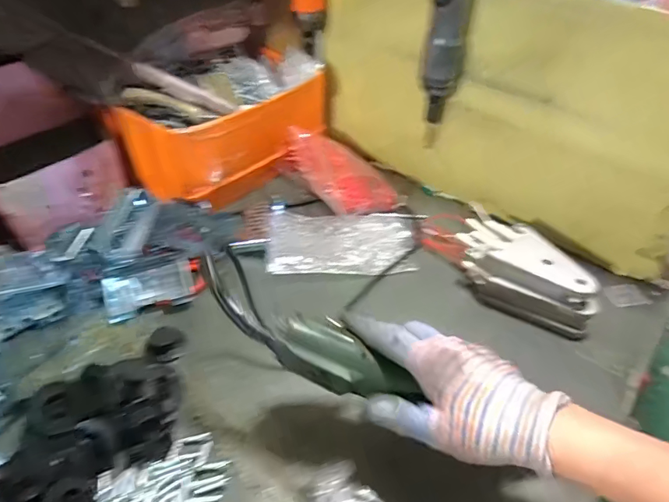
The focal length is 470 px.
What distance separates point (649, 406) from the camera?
4.175 ft

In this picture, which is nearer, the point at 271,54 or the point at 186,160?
the point at 186,160

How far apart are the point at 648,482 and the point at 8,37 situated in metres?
0.681

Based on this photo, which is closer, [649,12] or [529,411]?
[529,411]

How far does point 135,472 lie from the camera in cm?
35.8

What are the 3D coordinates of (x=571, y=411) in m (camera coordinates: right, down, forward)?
(0.149, 0.100, 0.293)

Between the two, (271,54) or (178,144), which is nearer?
(178,144)

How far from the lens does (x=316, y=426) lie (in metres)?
0.396

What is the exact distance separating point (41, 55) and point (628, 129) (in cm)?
62.4

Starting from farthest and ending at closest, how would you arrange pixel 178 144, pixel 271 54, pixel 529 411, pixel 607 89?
pixel 271 54, pixel 178 144, pixel 607 89, pixel 529 411

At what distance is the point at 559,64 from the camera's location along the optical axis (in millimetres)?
450

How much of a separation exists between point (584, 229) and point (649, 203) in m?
0.079

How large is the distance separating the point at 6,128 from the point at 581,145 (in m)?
0.637

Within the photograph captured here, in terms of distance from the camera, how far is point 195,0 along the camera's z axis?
632mm

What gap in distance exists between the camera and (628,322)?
1.580 feet

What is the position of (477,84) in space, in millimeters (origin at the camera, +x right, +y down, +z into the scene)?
(163, -190, 527)

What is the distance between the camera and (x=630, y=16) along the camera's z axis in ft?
1.267

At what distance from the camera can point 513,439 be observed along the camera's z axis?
27.9 cm

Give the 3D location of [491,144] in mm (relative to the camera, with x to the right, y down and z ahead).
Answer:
(188, -128, 558)

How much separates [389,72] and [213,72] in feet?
0.782

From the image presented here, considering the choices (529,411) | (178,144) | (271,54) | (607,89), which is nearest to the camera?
(529,411)

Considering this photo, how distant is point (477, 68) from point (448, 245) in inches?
7.95

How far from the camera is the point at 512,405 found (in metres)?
0.287
